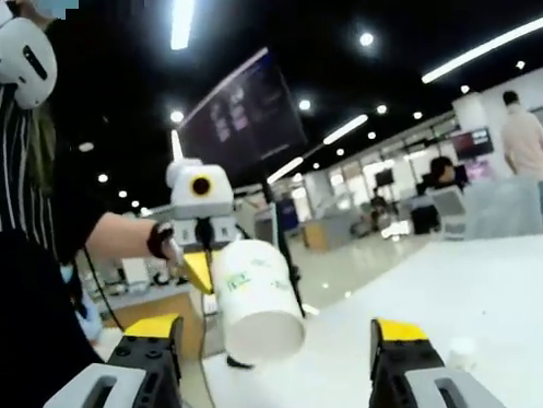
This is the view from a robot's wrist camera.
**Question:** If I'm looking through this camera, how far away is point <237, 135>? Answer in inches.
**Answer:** Approx. 28.6 in.

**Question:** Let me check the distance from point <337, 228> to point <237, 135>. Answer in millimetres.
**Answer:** Approx. 4551 mm.

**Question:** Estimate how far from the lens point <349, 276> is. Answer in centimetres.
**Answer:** Approx. 328.7 cm.

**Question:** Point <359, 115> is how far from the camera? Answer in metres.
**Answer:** Approx. 4.156 m.

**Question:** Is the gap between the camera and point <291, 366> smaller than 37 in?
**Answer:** Yep.

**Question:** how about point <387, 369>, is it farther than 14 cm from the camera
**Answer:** Nope.

